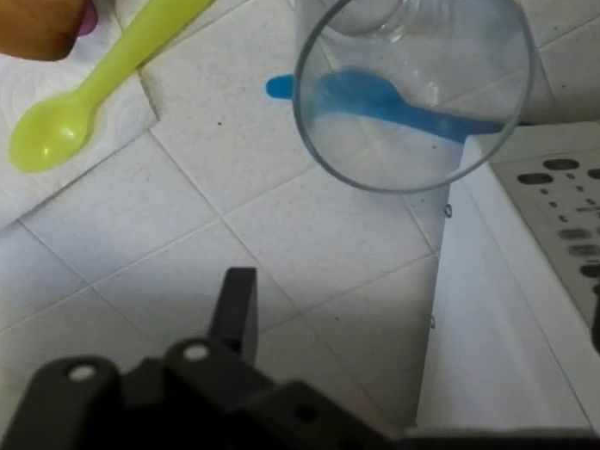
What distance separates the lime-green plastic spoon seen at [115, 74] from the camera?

~34.1 centimeters.

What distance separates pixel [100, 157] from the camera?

~37.5 centimeters.

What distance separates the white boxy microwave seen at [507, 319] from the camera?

~31.6 centimeters.

